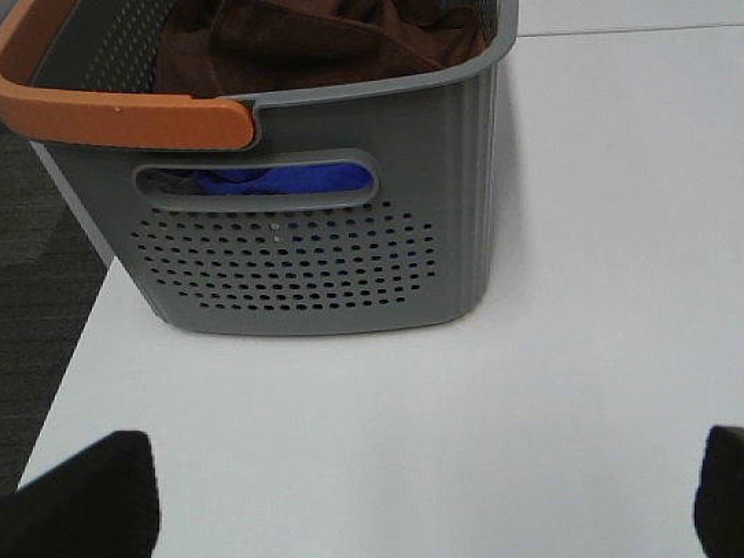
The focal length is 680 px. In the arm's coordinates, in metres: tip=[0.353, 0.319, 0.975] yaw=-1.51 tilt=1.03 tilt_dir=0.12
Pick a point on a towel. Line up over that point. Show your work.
Towel: pixel (321, 34)
Where the gripper would land: below the image
Offset right in the image ≈ -0.081 m
Offset up in the image ≈ 0.377 m
Image right, in the arm's axes = (cos(yaw), sin(yaw)) = (cos(-1.51), sin(-1.51)) = (0.061, -0.998)
Image up, in the arm's axes = (-sin(yaw), cos(yaw)) = (0.998, 0.061)
Move = offset right × image right + offset up × image up = -0.081 × (0.061, -0.998) + 0.377 × (0.998, 0.061) = (0.371, 0.104) m
Goal = tip + move = (0.353, 0.319) + (0.371, 0.104) = (0.724, 0.423) m
Distance to move = √(0.371² + 0.104²) = 0.385 m
Lined up already (within 0.02 m)? 0.385 ≥ 0.02, so no
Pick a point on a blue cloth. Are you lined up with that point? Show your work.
Blue cloth: pixel (261, 180)
Where the gripper would land: below the image
Offset right in the image ≈ -0.093 m
Offset up in the image ≈ 0.214 m
Image right, in the arm's axes = (cos(yaw), sin(yaw)) = (cos(-1.51), sin(-1.51)) = (0.061, -0.998)
Image up, in the arm's axes = (-sin(yaw), cos(yaw)) = (0.998, 0.061)
Move = offset right × image right + offset up × image up = -0.093 × (0.061, -0.998) + 0.214 × (0.998, 0.061) = (0.208, 0.106) m
Goal = tip + move = (0.353, 0.319) + (0.208, 0.106) = (0.561, 0.425) m
Distance to move = √(0.208² + 0.106²) = 0.233 m
Lined up (within 0.02 m)? 0.233 ≥ 0.02, so no
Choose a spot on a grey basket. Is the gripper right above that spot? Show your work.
Grey basket: pixel (315, 259)
Where the gripper would land: below the image
Offset right in the image ≈ -0.076 m
Offset up in the image ≈ 0.206 m
Image right, in the arm's axes = (cos(yaw), sin(yaw)) = (cos(-1.51), sin(-1.51)) = (0.061, -0.998)
Image up, in the arm's axes = (-sin(yaw), cos(yaw)) = (0.998, 0.061)
Move = offset right × image right + offset up × image up = -0.076 × (0.061, -0.998) + 0.206 × (0.998, 0.061) = (0.201, 0.088) m
Goal = tip + move = (0.353, 0.319) + (0.201, 0.088) = (0.554, 0.407) m
Distance to move = √(0.201² + 0.088²) = 0.219 m
Lined up (within 0.02 m)? 0.219 ≥ 0.02, so no
